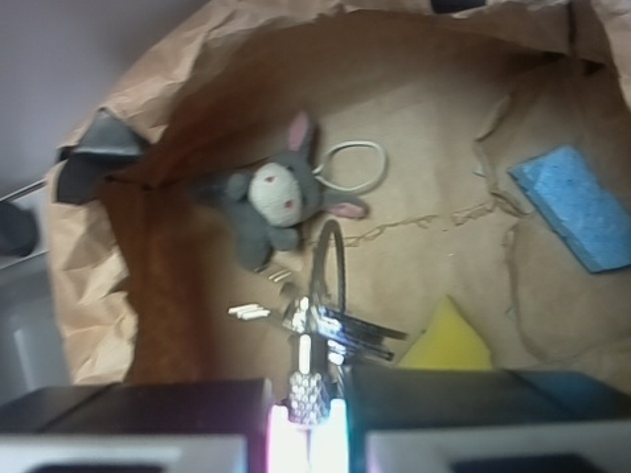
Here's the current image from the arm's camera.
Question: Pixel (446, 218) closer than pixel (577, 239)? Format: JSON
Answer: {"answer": false}

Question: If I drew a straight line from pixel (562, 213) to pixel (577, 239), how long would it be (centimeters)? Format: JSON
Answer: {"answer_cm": 1.4}

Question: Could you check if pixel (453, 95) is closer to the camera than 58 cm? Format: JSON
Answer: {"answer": true}

